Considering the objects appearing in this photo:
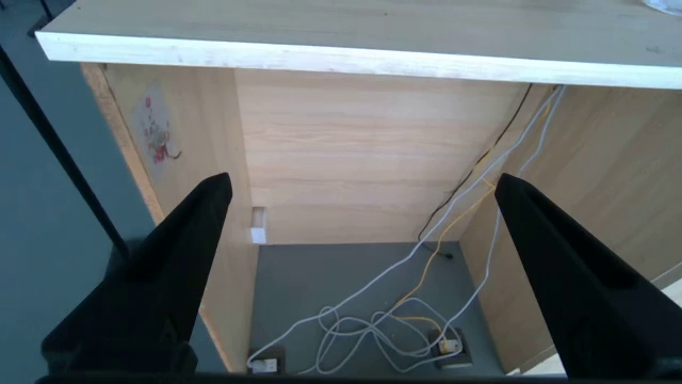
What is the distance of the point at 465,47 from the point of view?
0.738 ft

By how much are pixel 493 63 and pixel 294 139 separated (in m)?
0.698

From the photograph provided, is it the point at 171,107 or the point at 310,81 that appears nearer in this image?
the point at 171,107

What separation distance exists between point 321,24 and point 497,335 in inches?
42.99

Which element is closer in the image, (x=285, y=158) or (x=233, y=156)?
(x=233, y=156)

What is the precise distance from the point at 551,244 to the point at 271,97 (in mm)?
762

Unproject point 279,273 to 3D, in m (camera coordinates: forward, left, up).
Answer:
(1.136, 0.199, -0.228)

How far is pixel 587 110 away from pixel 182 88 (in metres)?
0.777

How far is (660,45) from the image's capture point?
262 millimetres

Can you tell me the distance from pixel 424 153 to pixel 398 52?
77.3 cm

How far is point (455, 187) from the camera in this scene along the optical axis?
107.6 centimetres

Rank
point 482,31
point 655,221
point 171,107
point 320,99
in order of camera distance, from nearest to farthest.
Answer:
point 482,31, point 171,107, point 655,221, point 320,99

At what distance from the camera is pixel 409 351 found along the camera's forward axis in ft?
3.417

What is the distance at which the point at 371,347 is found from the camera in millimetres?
1041

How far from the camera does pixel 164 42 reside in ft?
0.650

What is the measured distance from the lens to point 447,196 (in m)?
1.107

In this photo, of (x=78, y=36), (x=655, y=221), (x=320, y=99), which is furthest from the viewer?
(x=320, y=99)

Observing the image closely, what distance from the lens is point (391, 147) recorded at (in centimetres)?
93.6

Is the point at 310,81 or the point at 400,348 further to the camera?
the point at 400,348

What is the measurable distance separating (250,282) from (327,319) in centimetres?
25.5

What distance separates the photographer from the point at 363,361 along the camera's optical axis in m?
1.020

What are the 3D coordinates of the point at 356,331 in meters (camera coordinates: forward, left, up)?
(1.059, -0.041, -0.381)

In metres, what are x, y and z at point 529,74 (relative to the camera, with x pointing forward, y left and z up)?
(0.226, -0.118, 0.081)
